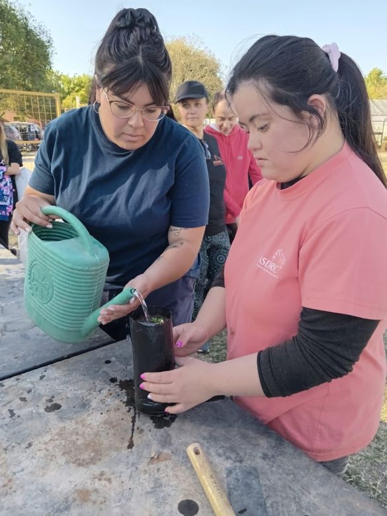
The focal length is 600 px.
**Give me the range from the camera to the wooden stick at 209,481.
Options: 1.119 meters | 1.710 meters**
1.119 meters

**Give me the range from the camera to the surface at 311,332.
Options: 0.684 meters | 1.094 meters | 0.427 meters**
1.094 meters

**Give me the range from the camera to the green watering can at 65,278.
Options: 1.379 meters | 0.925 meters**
1.379 meters

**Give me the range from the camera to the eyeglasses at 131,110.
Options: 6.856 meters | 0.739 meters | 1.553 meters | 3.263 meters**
1.553 meters

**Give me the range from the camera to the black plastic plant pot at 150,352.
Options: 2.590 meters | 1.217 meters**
1.217 meters

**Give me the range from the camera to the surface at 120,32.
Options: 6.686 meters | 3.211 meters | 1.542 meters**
1.542 meters

